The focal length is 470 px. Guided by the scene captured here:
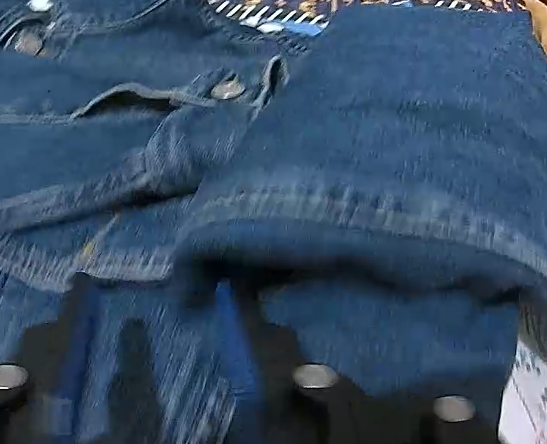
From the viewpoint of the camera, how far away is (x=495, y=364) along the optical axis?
0.119 metres

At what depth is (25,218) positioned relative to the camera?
0.596 feet

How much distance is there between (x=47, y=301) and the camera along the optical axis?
156 mm

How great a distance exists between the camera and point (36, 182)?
0.688 ft

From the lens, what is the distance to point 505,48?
16.7cm

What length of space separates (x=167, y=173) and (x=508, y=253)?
0.119 meters

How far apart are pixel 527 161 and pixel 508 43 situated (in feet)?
0.219

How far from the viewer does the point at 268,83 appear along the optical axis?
0.726 ft

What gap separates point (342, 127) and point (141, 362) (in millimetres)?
90

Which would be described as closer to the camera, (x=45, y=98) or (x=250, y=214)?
(x=250, y=214)

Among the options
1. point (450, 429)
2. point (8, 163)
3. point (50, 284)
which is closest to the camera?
point (450, 429)

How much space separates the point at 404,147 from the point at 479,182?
0.024 meters

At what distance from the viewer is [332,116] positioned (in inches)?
5.19

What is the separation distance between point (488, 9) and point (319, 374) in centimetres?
28.8

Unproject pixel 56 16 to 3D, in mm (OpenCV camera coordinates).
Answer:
(-143, -141, 271)

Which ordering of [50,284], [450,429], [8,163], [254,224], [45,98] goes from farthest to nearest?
1. [45,98]
2. [8,163]
3. [50,284]
4. [254,224]
5. [450,429]

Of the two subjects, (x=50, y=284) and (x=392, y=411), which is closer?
(x=392, y=411)

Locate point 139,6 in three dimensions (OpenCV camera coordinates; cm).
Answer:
(-8.3, -14.2, 27.4)

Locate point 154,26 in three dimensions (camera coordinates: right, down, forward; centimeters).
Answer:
(-7.3, -12.8, 27.7)

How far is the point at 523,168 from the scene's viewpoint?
132 mm

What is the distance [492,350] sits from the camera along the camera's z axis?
0.395 feet

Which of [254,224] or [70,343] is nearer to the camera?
[70,343]

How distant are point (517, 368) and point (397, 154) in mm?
91
